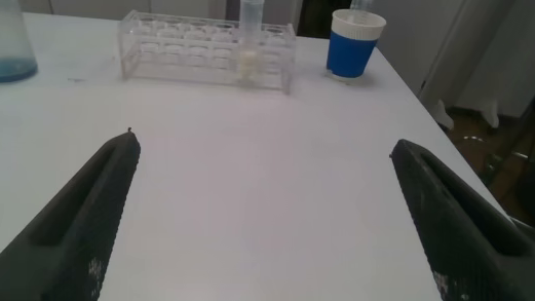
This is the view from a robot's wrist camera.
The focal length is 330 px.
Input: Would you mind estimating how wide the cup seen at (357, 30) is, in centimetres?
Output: About 6.1 centimetres.
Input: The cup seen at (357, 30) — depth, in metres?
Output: Maybe 0.462 metres.
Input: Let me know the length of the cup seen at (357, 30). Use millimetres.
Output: Probably 93 millimetres.
